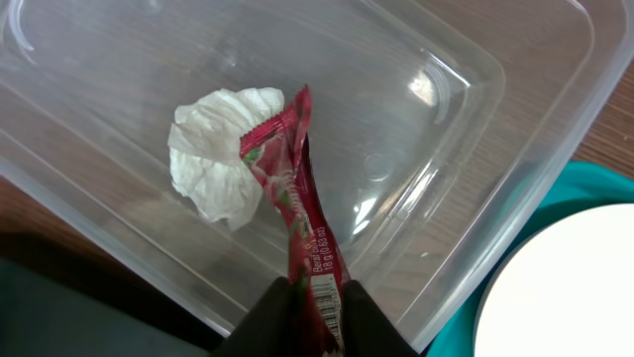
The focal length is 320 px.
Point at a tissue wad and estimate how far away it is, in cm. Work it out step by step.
Position in the image: (212, 178)
Endpoints: (202, 216), (233, 92)
Size in the image = sqrt((233 - 202)^2 + (216 - 92)^2) = 128 px
Physical size: about 7.1 cm
Distance = focal length * physical size / size in the image = 320 * 7.1 / 128 = 17.8 cm
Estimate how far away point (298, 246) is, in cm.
9.4
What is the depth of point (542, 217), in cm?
20.9
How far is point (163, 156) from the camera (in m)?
0.21
